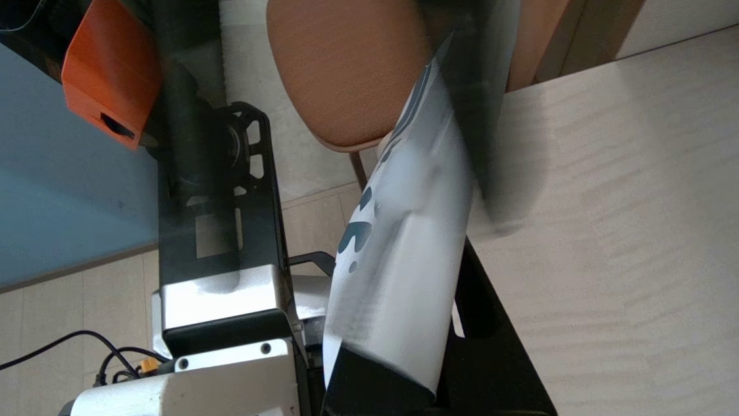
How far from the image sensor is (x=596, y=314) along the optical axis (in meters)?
0.267

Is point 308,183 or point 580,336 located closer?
point 580,336

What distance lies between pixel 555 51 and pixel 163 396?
625mm

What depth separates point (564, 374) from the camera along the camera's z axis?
0.259 meters

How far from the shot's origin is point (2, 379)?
1.341m

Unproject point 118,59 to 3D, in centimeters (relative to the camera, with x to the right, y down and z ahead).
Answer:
(-20.7, -12.3, 35.6)

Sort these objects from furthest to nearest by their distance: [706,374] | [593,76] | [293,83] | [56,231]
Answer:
1. [56,231]
2. [293,83]
3. [593,76]
4. [706,374]

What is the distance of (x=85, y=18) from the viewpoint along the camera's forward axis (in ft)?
1.093

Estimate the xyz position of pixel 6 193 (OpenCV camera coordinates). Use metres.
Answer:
(-0.778, -0.031, 0.919)

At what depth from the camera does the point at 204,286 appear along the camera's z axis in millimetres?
508

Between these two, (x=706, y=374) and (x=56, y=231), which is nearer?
(x=706, y=374)

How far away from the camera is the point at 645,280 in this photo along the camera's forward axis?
10.49 inches

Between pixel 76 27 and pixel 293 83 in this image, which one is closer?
pixel 76 27

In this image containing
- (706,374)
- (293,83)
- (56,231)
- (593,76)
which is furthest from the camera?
(56,231)

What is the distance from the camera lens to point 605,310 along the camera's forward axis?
0.266m

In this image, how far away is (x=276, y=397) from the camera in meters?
0.414

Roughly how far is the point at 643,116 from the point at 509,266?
146 mm

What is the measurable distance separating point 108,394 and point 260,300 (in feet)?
0.787

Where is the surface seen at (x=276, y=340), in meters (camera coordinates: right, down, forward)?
(-0.105, 0.151, 0.481)

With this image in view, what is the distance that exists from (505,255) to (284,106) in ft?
4.289

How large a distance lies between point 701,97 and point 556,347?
8.08 inches

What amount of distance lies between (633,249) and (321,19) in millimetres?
706

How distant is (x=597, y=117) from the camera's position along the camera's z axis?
0.994 ft
